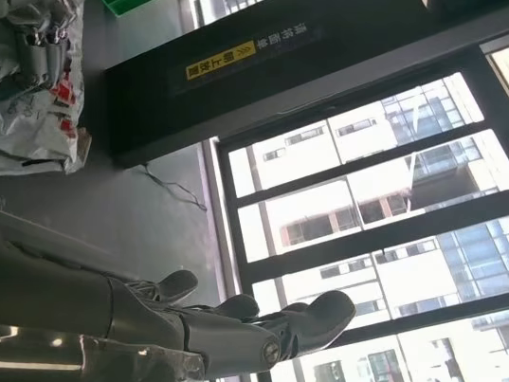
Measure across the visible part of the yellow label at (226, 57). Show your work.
Actual size ≈ 9.4 cm
Endpoints: (186, 74), (255, 46)
Size in the image = √((255 - 186)² + (74 - 46)²) = 74 px
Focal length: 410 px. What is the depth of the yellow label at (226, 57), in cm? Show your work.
Depth = focal length × actual size / size in the image = 410 × 9.4 / 74 = 52.1 cm
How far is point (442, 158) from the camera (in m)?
3.07
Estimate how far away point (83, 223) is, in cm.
43.4
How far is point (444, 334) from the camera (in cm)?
264.5
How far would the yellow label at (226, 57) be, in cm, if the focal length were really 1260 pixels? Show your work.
Depth = focal length × actual size / size in the image = 1260 × 9.4 / 74 = 160.1 cm
